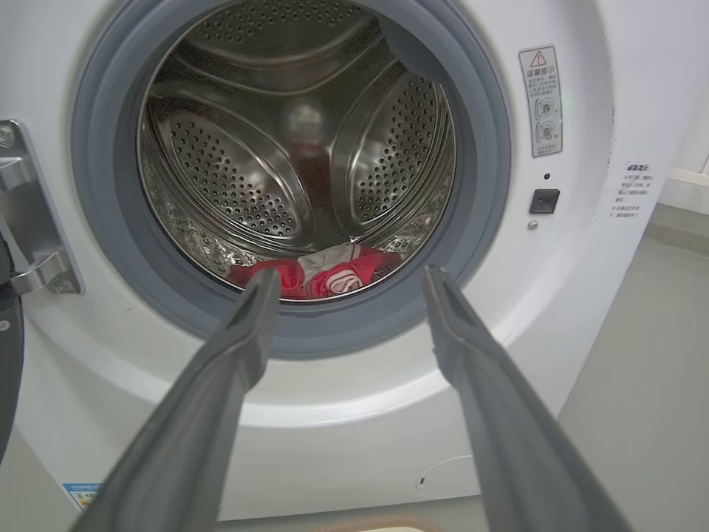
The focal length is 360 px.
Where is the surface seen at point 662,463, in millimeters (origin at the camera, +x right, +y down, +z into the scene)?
(527, 339, 593)

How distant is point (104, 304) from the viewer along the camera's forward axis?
0.324 meters

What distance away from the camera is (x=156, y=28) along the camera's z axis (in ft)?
0.732

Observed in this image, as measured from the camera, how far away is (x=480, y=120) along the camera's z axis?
27.1 cm

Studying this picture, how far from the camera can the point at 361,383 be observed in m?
0.405

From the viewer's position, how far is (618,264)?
13.06 inches

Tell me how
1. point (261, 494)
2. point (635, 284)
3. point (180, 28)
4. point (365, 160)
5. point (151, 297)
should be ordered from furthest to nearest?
point (635, 284) > point (365, 160) > point (261, 494) > point (151, 297) > point (180, 28)

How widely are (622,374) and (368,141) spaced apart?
73.0 centimetres

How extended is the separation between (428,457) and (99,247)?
1.418 feet

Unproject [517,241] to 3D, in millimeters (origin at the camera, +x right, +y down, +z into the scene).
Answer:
(151, -23, 331)

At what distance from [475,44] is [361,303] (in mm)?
271

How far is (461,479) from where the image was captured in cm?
50.1

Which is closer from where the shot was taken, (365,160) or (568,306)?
(568,306)

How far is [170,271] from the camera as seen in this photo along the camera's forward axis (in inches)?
13.75

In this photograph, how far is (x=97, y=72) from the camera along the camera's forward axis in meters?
0.232

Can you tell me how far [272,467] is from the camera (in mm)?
438

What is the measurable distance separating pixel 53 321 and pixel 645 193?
52.5 cm

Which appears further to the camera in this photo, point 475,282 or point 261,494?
point 261,494

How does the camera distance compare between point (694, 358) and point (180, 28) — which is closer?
point (180, 28)

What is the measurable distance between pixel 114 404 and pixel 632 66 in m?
0.529

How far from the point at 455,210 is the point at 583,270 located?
0.130m

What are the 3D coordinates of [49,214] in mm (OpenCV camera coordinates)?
(-236, -40, 276)

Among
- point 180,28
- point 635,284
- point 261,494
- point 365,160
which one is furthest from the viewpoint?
point 635,284
